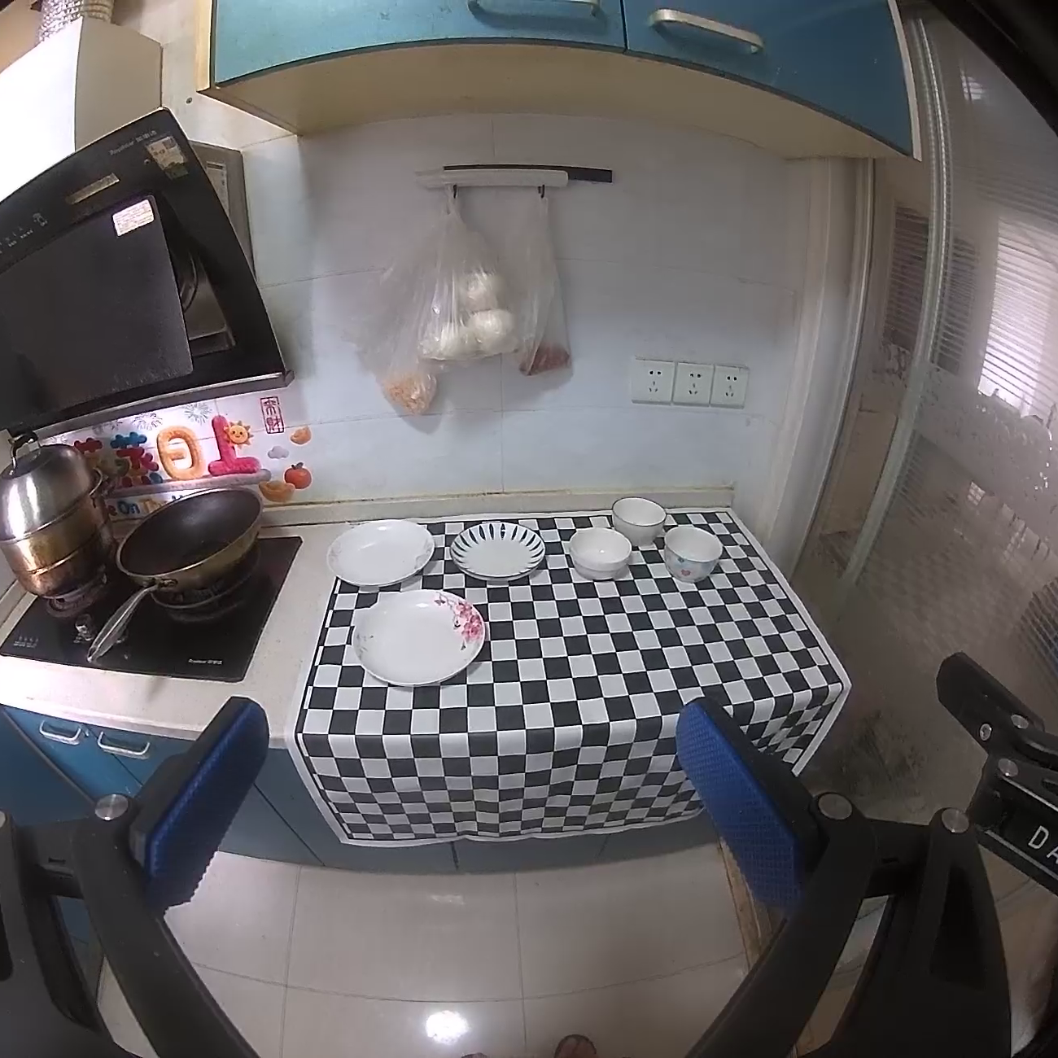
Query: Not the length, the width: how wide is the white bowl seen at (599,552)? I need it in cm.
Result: 12.0 cm.
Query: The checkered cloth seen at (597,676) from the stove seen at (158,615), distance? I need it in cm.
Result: 81.4 cm.
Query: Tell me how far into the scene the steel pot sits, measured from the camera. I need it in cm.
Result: 71.0 cm.
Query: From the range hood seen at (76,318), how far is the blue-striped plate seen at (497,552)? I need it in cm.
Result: 92.3 cm.
